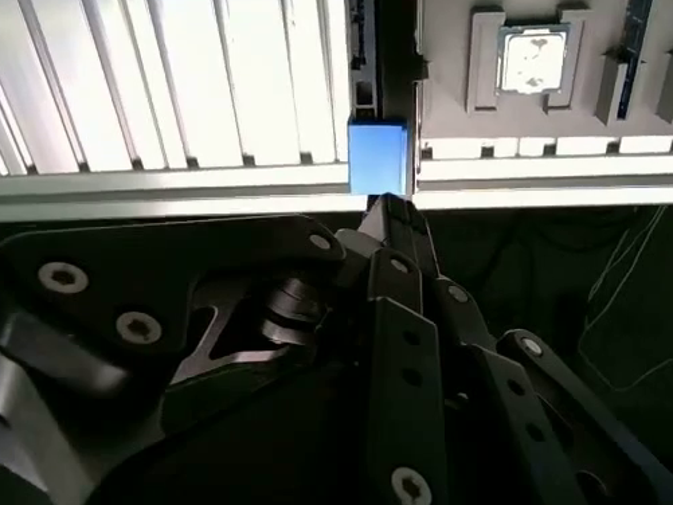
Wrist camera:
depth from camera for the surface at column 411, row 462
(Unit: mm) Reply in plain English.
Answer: It's 67 millimetres away.
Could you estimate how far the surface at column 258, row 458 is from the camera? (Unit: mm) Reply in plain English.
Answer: It's 68 millimetres away.
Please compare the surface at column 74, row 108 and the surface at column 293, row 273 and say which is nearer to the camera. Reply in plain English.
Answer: It looks like the surface at column 293, row 273 is nearer.
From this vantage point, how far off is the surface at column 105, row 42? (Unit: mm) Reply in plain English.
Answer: I'd say 334 millimetres.
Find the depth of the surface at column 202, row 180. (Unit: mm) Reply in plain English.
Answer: About 376 millimetres from the camera.
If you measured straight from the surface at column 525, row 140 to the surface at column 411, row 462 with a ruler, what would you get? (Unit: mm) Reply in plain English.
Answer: My estimate is 309 millimetres.
